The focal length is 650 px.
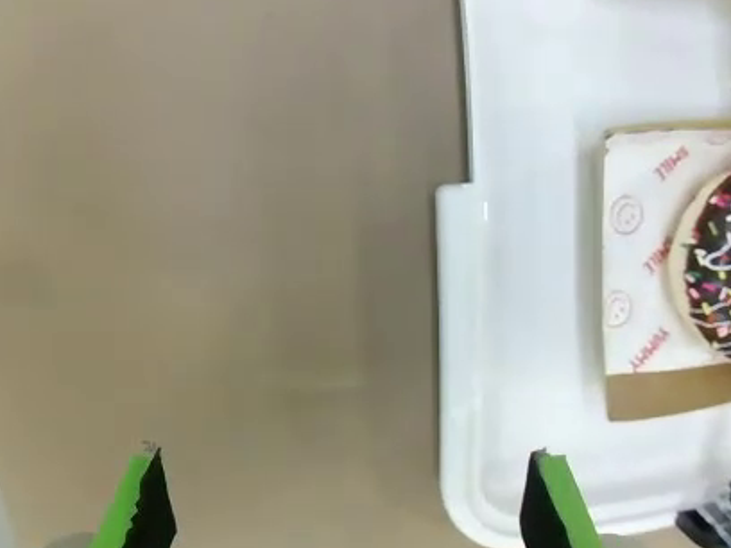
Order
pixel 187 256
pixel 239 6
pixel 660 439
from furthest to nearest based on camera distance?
pixel 660 439
pixel 187 256
pixel 239 6

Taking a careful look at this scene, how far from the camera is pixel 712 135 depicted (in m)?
0.28

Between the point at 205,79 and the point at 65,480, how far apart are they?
0.22 metres

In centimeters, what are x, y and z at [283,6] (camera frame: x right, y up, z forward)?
(-3.4, 11.8, 27.0)

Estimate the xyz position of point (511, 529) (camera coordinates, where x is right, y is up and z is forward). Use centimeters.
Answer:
(7.7, -13.0, 31.2)

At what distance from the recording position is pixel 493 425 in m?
0.31

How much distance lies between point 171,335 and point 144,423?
5.0 centimetres

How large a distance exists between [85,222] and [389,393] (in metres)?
0.17

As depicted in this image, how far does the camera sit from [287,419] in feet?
1.02

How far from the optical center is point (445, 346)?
0.930ft

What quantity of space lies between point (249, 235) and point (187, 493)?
0.463ft

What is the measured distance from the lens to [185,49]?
0.27 m

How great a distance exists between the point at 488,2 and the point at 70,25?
18.9cm

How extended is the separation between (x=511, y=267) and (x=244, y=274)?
12.2cm

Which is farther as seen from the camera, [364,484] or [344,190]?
[364,484]

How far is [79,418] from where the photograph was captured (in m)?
0.30

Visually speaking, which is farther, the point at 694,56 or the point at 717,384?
the point at 717,384

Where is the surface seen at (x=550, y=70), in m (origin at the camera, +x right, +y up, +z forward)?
(0.084, 0.091, 0.276)

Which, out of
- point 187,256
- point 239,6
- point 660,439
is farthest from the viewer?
point 660,439

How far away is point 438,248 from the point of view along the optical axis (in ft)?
0.90

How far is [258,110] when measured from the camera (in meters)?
0.28

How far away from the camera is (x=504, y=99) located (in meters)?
0.28
